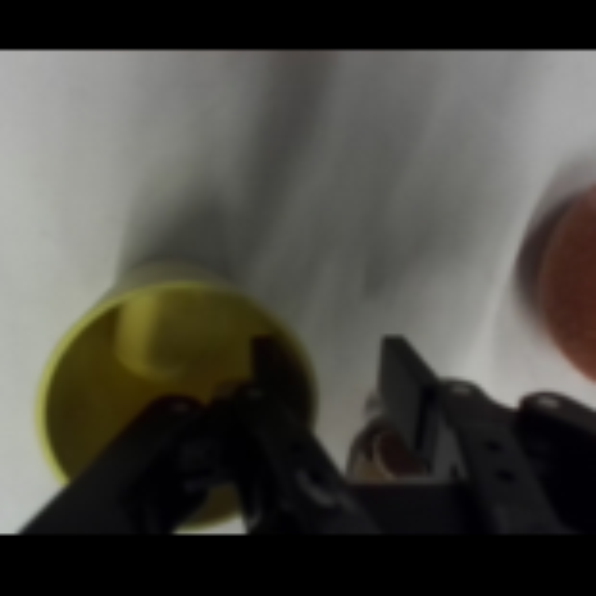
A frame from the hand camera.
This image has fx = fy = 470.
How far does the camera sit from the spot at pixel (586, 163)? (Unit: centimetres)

Approximately 21.9 centimetres.

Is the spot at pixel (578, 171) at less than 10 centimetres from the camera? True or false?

False.

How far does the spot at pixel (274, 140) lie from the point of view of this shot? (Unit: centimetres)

Approximately 19.0 centimetres.

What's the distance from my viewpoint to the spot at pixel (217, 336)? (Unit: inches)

Approximately 7.7 inches.

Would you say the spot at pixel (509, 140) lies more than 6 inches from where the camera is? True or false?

True.

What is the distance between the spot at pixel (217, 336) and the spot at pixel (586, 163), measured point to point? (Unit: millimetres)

Approximately 179 millimetres.

